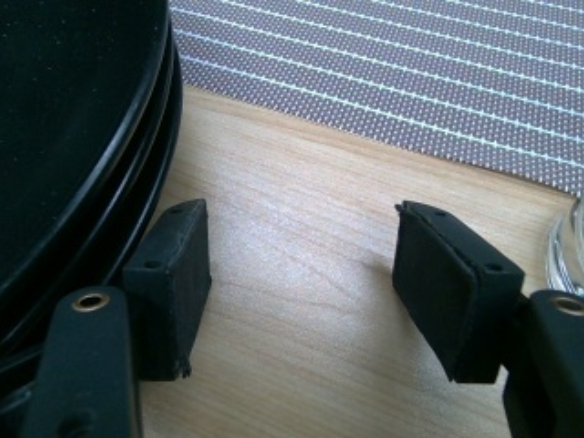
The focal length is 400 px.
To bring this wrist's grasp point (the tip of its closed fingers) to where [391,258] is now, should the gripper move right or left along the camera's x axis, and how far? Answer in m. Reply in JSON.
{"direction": "right", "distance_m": 0.026}

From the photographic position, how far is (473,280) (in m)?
0.069

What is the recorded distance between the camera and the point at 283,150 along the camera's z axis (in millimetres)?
132

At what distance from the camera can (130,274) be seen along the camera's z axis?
0.210 ft

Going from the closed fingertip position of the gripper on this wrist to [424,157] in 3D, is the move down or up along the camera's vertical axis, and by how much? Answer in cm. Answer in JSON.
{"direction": "up", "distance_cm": 2.7}

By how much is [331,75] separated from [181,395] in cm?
11.8

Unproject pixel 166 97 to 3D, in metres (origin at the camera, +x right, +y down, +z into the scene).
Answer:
(-0.030, -0.029, 0.094)

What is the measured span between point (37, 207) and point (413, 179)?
4.21 inches

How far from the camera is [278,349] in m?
0.102

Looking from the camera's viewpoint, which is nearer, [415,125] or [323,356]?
[323,356]

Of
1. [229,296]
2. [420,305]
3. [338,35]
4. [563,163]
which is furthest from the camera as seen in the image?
[338,35]

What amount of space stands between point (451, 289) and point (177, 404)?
0.068 m

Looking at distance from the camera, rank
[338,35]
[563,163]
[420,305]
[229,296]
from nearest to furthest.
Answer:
[420,305] < [229,296] < [563,163] < [338,35]

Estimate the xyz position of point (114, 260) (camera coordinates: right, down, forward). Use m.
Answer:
(-0.033, 0.008, 0.072)

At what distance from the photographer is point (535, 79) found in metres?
0.153

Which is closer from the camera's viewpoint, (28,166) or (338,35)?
(28,166)

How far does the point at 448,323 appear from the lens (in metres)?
0.076

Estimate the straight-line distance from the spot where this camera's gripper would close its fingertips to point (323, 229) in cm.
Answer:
1.0

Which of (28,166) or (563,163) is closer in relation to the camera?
(28,166)

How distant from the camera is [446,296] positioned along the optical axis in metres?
0.077

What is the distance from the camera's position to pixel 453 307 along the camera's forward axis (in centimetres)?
7.4

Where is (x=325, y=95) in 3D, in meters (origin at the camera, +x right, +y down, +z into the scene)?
(0.012, -0.044, 0.144)

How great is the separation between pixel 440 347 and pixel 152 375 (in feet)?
0.179

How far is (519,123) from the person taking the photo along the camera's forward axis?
14.2 centimetres

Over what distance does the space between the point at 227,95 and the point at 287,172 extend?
0.128 ft

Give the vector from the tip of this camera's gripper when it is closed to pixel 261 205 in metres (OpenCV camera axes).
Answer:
(-0.012, -0.011, 0.009)

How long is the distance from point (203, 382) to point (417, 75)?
12.9cm
